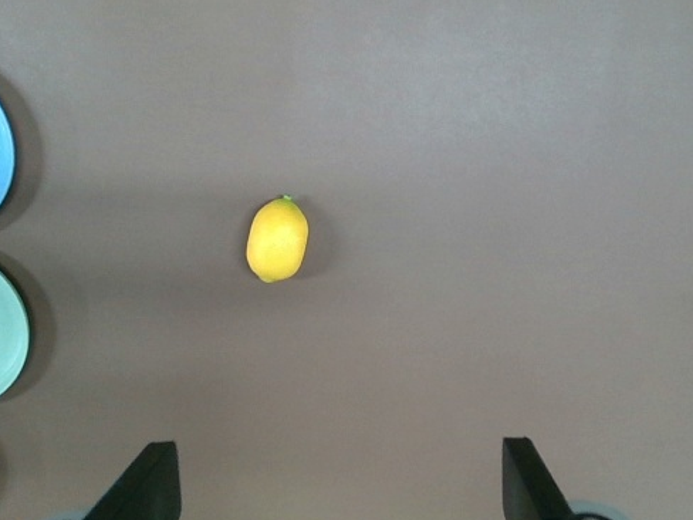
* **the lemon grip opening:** 0.059 meters
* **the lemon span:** 0.093 meters
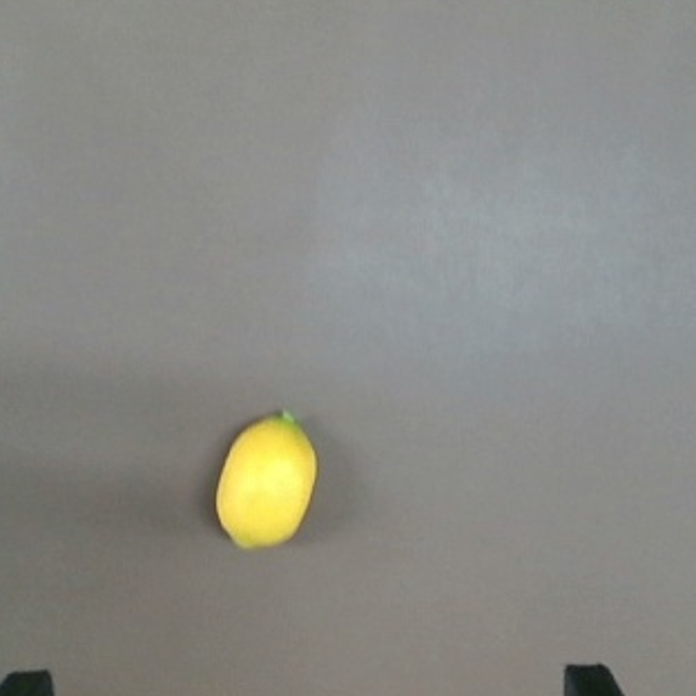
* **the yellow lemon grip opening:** 0.058 meters
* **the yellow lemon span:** 0.091 meters
